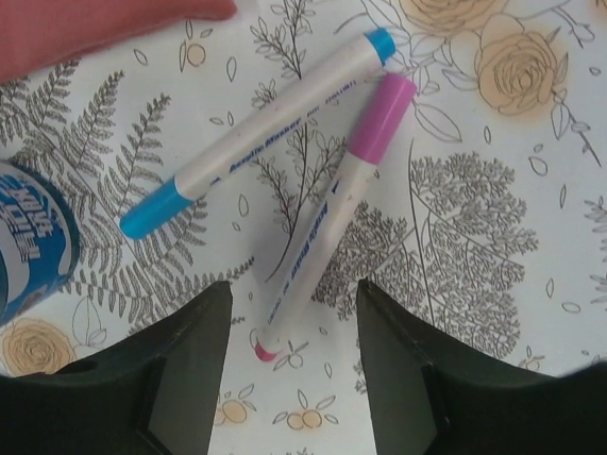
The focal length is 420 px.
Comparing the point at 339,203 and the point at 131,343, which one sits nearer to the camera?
the point at 131,343

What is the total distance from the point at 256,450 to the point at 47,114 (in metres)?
0.176

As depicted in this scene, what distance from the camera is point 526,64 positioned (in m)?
0.145

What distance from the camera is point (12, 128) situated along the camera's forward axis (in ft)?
0.551

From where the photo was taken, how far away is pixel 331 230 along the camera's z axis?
0.530 feet

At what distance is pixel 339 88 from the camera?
15.0cm

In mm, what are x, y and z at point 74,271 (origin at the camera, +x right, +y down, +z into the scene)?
(-102, 20, 183)

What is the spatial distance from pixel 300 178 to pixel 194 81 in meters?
0.054

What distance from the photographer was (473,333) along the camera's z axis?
0.173m

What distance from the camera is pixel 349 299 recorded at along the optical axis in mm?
174

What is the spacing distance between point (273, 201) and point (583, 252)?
121mm

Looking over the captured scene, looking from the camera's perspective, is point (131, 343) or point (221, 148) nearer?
point (131, 343)

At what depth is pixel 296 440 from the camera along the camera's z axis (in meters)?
0.195

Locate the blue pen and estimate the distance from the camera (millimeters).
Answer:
[259,131], 157 millimeters

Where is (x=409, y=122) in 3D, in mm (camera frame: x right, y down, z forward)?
(39, -38, 154)

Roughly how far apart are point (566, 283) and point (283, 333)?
4.54 inches

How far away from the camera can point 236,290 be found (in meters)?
0.178

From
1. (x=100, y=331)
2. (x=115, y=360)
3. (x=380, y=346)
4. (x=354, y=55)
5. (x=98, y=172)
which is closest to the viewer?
(x=115, y=360)

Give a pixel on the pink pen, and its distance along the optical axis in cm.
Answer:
[334, 216], 16.0 cm

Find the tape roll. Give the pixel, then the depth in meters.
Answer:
[4,242], 0.138 meters
